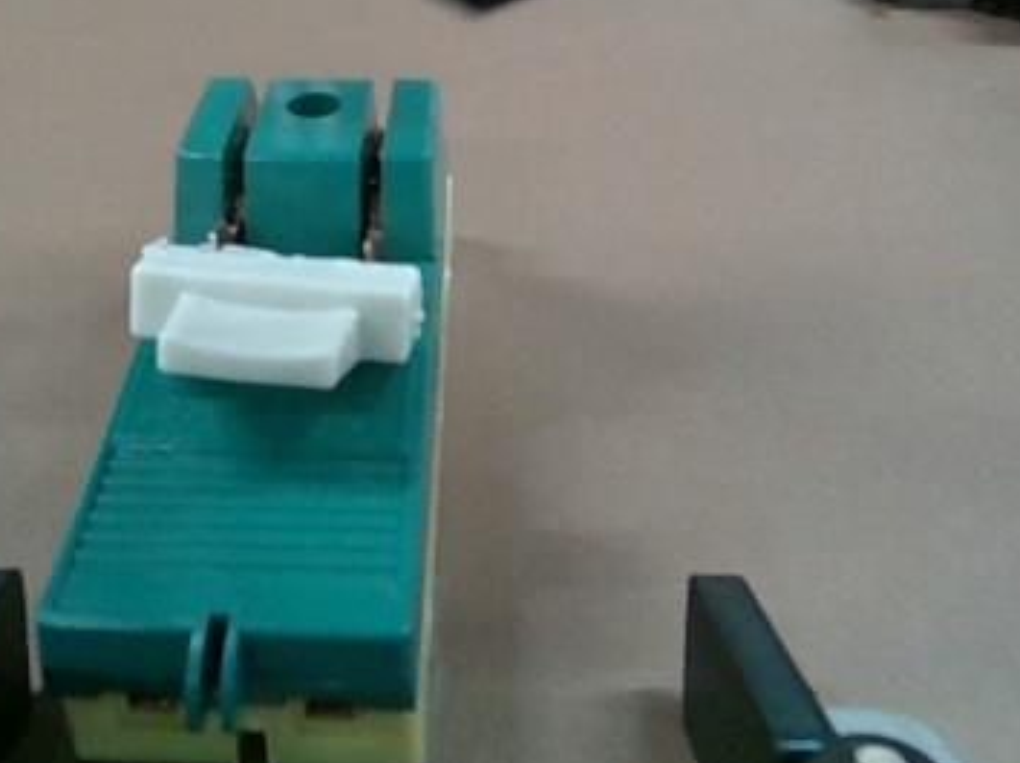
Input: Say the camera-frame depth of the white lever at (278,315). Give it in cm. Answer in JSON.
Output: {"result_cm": 14.2}
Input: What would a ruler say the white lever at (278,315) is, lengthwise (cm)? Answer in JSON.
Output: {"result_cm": 3.8}
